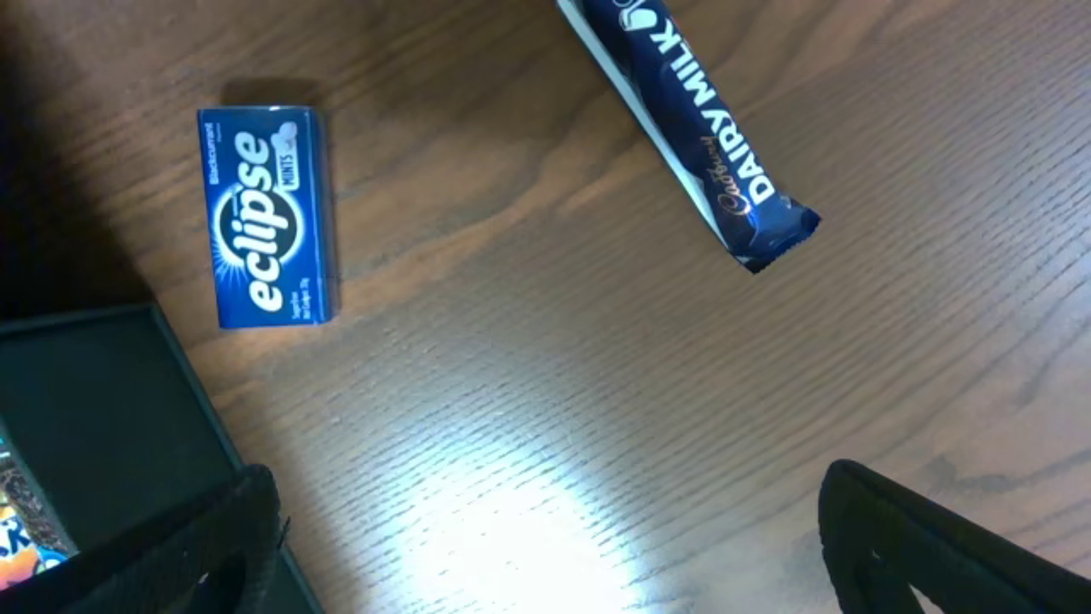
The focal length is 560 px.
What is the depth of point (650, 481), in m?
0.242
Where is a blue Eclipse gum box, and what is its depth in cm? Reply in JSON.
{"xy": [263, 142], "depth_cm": 19.0}
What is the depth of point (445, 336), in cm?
22.7
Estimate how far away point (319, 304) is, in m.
0.201
